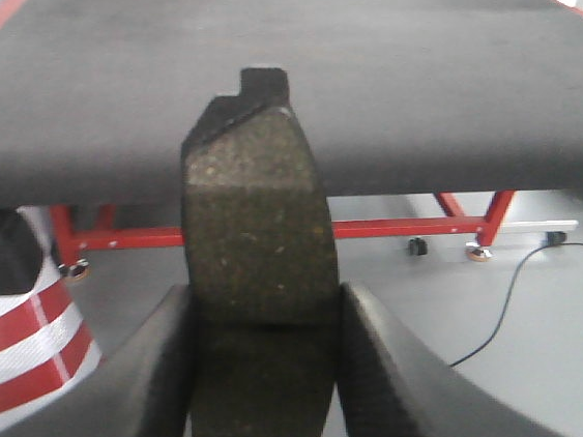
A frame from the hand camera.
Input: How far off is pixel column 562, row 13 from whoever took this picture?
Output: 1130 mm
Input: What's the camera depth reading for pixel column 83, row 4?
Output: 1030 mm
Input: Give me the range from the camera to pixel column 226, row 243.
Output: 104 mm
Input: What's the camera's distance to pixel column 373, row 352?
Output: 91 mm
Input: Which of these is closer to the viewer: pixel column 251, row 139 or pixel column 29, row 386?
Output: pixel column 251, row 139
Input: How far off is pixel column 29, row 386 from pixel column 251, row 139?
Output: 978 mm
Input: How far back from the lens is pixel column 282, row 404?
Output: 115 mm
